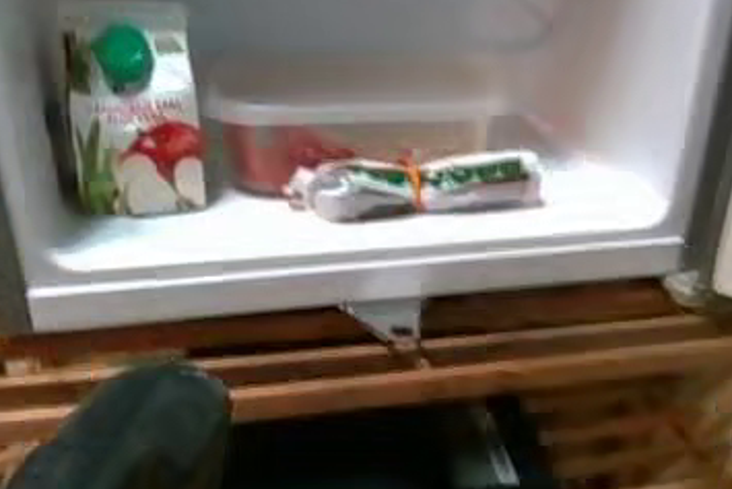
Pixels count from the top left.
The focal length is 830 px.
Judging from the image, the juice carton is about 4 in long.
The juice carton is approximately 3 in in width.
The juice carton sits 17 in from the camera.
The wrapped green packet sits 19 in from the camera.
